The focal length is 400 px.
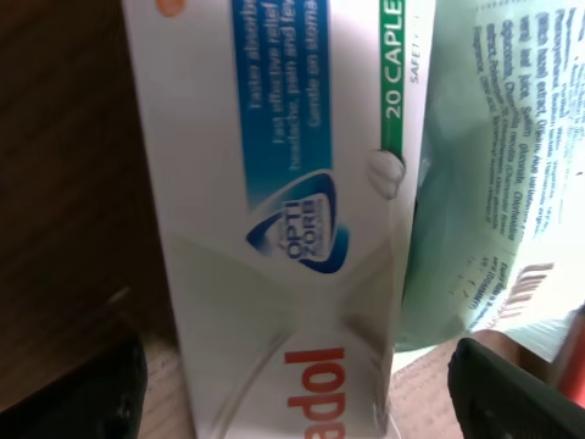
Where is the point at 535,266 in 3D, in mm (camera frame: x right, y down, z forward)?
(52, 10, 84)

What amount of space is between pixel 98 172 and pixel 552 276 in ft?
0.329

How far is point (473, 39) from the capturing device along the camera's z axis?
0.068 metres

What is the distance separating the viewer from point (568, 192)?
0.254ft

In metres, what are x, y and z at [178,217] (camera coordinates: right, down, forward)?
(-0.018, 0.000, 0.062)

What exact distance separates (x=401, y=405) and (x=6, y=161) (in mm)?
125

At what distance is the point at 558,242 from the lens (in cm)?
8.3

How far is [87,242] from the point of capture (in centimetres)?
8.3

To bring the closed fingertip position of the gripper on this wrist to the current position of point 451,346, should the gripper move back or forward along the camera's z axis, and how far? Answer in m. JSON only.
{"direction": "forward", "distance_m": 0.028}

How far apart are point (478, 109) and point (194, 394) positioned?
0.076 m

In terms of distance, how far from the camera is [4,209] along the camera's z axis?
7.7 cm

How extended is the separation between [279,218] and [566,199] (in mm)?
58

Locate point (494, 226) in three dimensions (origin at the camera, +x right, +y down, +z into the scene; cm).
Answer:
(4.1, 0.1, 8.1)

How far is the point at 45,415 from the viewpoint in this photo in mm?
60

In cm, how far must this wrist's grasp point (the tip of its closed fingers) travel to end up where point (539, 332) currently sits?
6.7

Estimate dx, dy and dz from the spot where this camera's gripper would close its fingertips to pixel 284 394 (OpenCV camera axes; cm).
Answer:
(-0.1, 0.1, -1.7)

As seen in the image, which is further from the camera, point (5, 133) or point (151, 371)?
point (151, 371)

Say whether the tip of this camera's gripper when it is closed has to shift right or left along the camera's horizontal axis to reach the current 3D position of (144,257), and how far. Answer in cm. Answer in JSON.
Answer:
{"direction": "left", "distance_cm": 3.2}

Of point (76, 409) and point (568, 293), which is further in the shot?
point (568, 293)

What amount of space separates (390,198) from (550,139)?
0.033 m

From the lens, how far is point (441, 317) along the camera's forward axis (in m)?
0.094

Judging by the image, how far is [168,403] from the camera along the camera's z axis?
0.333 feet

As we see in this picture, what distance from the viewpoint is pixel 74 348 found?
90 millimetres
